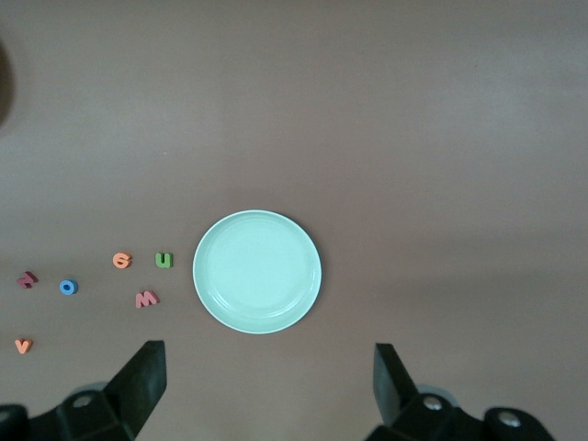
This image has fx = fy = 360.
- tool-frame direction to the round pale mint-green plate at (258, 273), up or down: down
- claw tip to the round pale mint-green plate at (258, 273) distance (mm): 407
